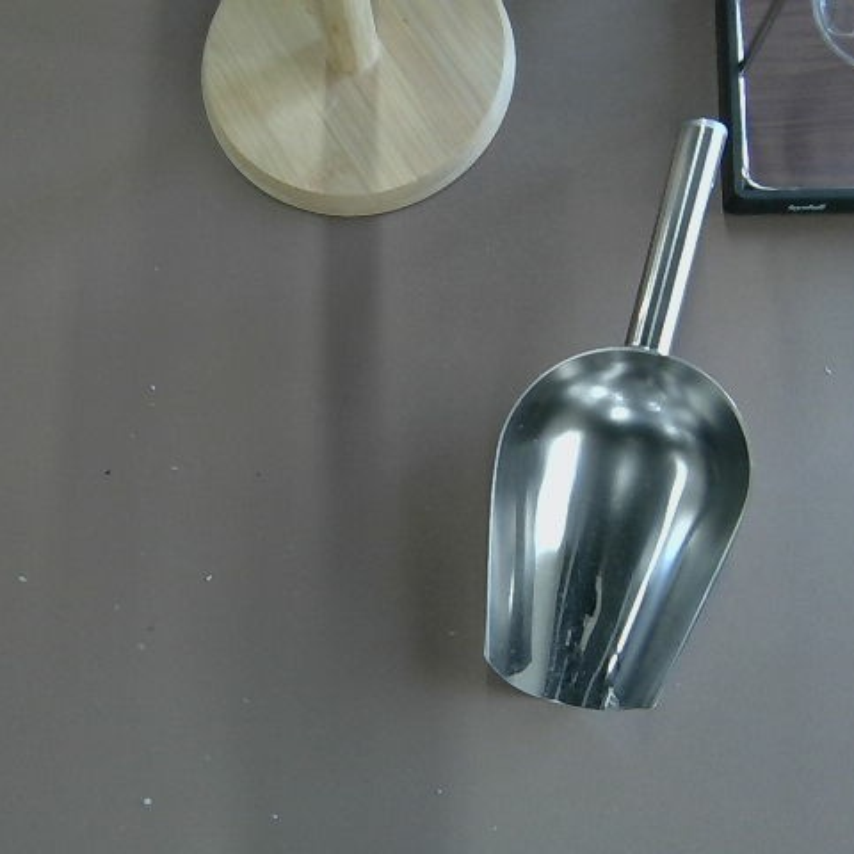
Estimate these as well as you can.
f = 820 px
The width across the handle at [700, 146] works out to 1.6 centimeters.
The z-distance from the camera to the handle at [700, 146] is 31.8 centimeters.
